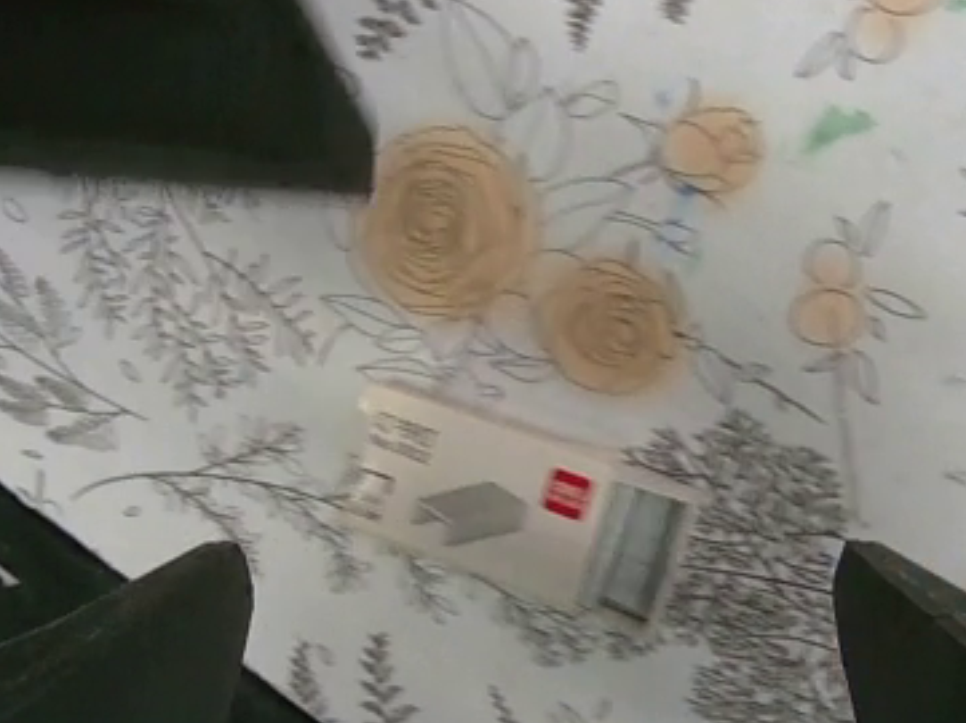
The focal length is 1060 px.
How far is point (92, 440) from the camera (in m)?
0.250
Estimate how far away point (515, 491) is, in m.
0.223
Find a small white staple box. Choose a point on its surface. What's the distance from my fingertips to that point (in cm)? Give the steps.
Where the fingertips would meet: pixel (539, 570), depth ≈ 14.9 cm
Small white staple box: pixel (552, 518), depth ≈ 22.2 cm
Forward = object depth - fingertip depth = 22.2 - 14.9 = 7.3 cm
Right of the fingertips ≈ 0.2 cm
Down from the fingertips ≈ -0.2 cm
Distance = √(forward² + right² + down²) = √(7.3² + 0.2² + (-0.2)²) = 7.3 cm
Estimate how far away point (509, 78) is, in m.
0.209
